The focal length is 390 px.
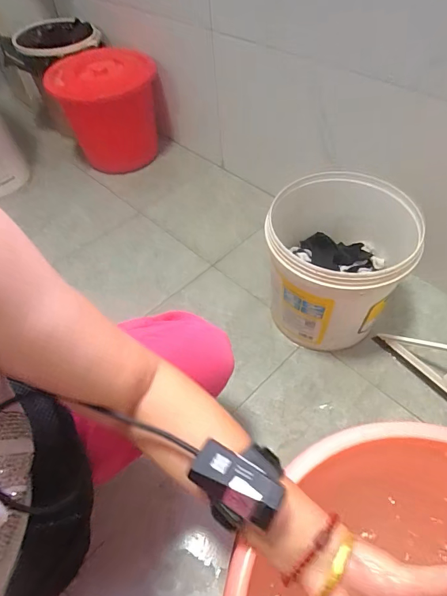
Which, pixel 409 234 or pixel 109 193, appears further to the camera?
pixel 109 193

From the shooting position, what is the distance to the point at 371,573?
0.268 m

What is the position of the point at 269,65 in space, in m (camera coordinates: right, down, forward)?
(0.107, -0.534, 0.893)

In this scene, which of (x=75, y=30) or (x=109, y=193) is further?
(x=75, y=30)

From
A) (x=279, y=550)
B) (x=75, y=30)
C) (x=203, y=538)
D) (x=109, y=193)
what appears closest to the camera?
(x=279, y=550)

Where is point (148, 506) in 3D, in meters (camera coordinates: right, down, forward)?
(-0.121, 0.336, 0.626)

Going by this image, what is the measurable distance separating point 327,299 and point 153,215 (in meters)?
0.636

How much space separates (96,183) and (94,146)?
0.129m

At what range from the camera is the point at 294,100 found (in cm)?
93.6

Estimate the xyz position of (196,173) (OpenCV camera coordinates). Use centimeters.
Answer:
(-8.7, -39.5, 122.9)

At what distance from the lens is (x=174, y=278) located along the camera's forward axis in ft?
3.134

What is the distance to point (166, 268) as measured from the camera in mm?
969

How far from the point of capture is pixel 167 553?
1.957 ft

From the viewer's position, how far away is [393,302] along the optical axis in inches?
33.90

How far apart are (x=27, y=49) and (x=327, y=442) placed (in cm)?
138.4

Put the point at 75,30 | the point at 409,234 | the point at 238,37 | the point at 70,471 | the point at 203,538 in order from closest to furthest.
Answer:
the point at 70,471, the point at 203,538, the point at 409,234, the point at 238,37, the point at 75,30

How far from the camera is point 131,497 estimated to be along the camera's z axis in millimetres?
632

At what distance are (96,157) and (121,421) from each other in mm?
1120

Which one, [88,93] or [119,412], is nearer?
[119,412]

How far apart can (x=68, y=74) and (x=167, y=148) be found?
0.353 m

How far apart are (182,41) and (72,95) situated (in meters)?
0.338

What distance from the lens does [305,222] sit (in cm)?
88.9

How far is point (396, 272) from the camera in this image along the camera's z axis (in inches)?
23.18
